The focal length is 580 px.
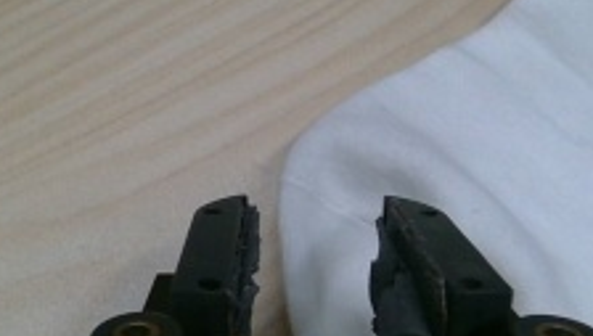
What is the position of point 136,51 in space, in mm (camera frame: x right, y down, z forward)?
(-43, -31, 155)

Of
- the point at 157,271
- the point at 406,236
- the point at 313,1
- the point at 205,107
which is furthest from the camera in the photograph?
the point at 313,1

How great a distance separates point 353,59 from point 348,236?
71 millimetres

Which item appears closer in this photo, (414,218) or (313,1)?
(414,218)

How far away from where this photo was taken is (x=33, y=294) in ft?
0.386

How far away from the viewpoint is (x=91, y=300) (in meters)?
0.118

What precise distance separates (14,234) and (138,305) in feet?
0.109

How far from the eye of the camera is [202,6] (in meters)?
0.165

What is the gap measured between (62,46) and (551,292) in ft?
0.438

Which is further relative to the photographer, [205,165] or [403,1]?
[403,1]

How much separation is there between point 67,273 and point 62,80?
0.176ft

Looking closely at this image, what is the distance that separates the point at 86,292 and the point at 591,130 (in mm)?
132

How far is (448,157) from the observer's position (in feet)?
0.421

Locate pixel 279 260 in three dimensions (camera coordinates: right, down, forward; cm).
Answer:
(-0.4, 1.9, 11.8)

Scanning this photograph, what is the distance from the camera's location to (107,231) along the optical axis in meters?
0.127

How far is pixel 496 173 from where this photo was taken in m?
0.139

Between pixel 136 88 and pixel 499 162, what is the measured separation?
9.2 cm

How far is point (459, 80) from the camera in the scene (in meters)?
0.157

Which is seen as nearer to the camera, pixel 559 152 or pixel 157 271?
pixel 157 271

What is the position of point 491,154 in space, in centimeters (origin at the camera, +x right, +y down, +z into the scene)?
(4.7, -0.3, 14.3)

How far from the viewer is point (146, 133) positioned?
142 mm

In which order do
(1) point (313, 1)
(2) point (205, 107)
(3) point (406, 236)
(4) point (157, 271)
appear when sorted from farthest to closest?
(1) point (313, 1) → (2) point (205, 107) → (4) point (157, 271) → (3) point (406, 236)

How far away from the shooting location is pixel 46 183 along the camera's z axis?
0.132 metres
